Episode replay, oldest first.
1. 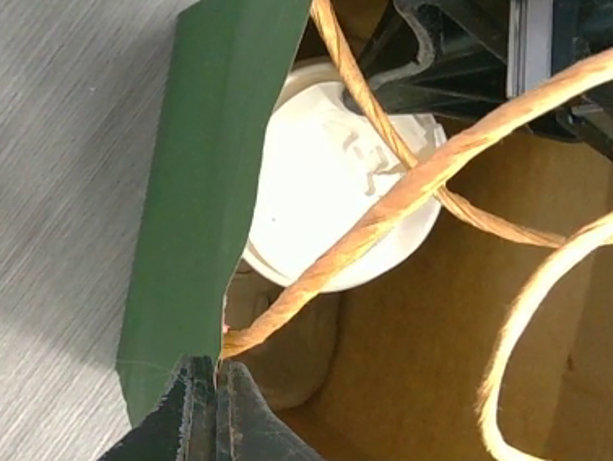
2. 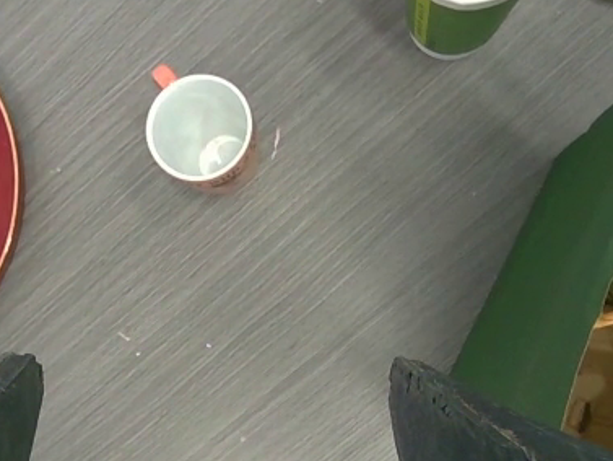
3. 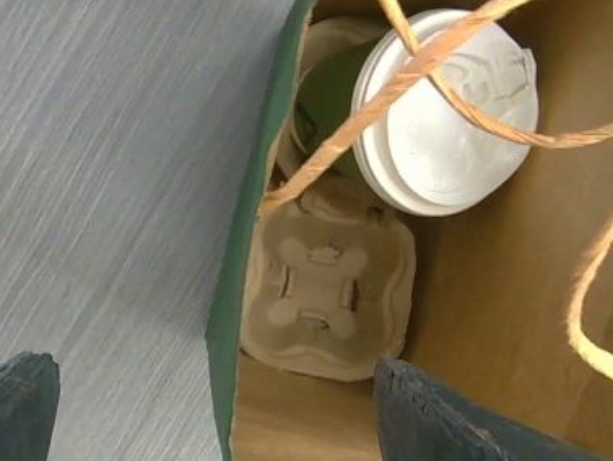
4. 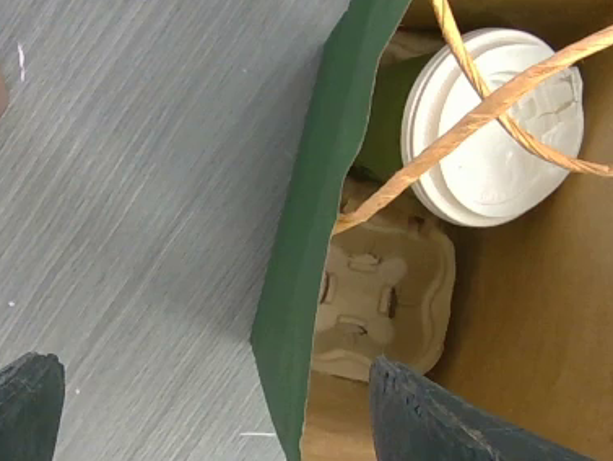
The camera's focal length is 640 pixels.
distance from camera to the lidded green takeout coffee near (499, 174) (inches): 12.0
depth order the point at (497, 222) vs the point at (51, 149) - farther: point at (51, 149)
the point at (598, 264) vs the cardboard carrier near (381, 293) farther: cardboard carrier near (381, 293)
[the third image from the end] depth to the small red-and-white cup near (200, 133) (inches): 18.3
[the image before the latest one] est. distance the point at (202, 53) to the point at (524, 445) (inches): 14.4
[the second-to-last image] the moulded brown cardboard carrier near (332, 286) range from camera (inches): 16.0
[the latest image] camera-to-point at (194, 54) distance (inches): 16.8
